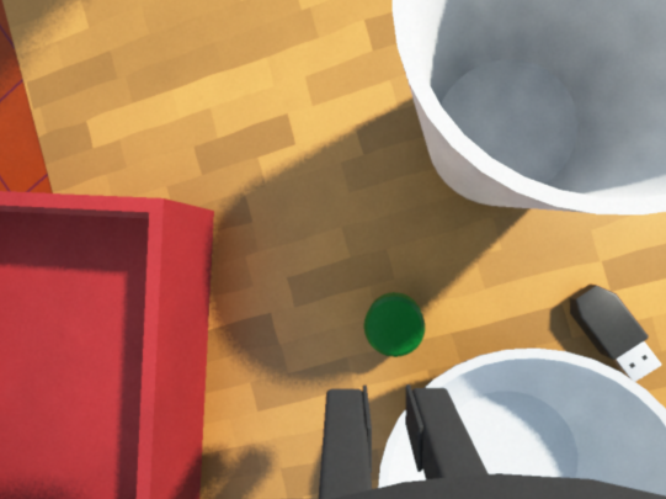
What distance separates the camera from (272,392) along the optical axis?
179mm

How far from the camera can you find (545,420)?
0.515ft

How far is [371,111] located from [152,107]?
10.0cm

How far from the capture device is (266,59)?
182 mm

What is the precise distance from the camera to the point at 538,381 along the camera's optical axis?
0.152 metres

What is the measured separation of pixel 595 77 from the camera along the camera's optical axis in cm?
14.3

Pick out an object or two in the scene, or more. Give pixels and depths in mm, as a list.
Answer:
- plug (613,330): 148 mm
- cup (575,84): 153 mm
- bowl (560,424): 156 mm
- cylinder (394,324): 151 mm
- tray (76,375): 191 mm

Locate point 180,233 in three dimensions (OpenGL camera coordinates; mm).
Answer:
(-58, 6, -157)

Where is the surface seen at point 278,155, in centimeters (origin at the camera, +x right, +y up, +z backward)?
(-2.4, 4.1, -18.0)

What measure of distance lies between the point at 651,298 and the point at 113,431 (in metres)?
0.236

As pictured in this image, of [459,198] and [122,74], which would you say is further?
[122,74]

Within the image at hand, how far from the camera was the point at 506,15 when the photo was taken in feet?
0.453

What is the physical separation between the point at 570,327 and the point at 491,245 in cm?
4.5

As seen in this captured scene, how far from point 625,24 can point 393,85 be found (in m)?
0.080

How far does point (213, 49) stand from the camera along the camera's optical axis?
7.31 inches

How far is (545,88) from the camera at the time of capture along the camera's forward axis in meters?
0.159

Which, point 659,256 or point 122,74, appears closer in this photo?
point 659,256
